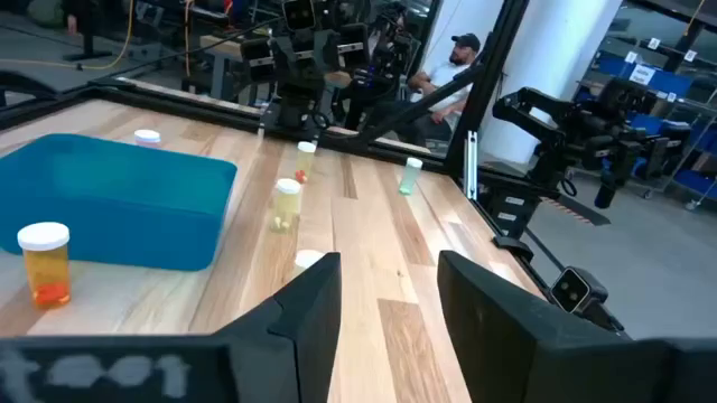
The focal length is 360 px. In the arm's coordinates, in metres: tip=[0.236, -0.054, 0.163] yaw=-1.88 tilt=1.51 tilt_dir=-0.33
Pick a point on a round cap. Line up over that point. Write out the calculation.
Round cap: pixel (43, 236)
Going straight down, the gripper lands: below the picture
Offset right in the picture ≈ -0.206 m
Offset up in the picture ≈ 0.127 m
Picture right, in the arm's axes = (cos(yaw), sin(yaw)) = (cos(-1.88), sin(-1.88)) = (-0.304, -0.953)
Picture up, in the arm's axes = (-sin(yaw), cos(yaw)) = (0.953, -0.304)
Move = offset right × picture right + offset up × picture up = -0.206 × (-0.304, -0.953) + 0.127 × (0.953, -0.304) = (0.184, 0.158) m
Target = tip + move = (0.236, -0.054) + (0.184, 0.158) = (0.420, 0.104) m
Distance to move = √(0.184² + 0.158²) = 0.243 m
Lined up already (within 0.02 m)? 0.243 ≥ 0.02, so no
